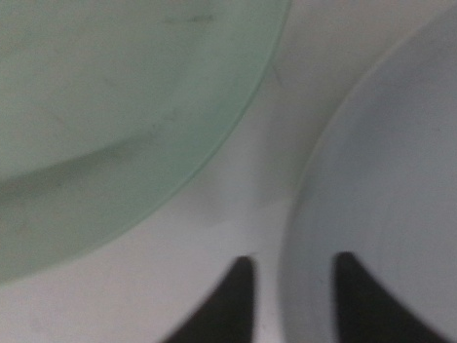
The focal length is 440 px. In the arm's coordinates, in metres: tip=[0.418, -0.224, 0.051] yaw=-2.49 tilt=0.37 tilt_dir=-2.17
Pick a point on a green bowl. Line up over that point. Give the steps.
Green bowl: at (113, 82)
Where the gripper would land: (258, 243)
Gap right in the image ~ -0.040 m
Gap up in the image ~ 0.056 m
Image right, in the arm's axes = (cos(yaw), sin(yaw)) = (cos(-2.49), sin(-2.49)) = (-0.795, -0.606)
Image up, in the arm's axes = (-sin(yaw), cos(yaw)) = (0.606, -0.795)
Move = gap right * image right + gap up * image up = -0.040 * (-0.795, -0.606) + 0.056 * (0.606, -0.795) = (0.066, -0.020) m
Goal = tip + move = (0.418, -0.224) + (0.066, -0.020) = (0.484, -0.244) m
Length of the move = sqrt(0.066**2 + (-0.020)**2) = 0.069 m
Lined up already (within 0.02 m)? 0.069 >= 0.02, so no
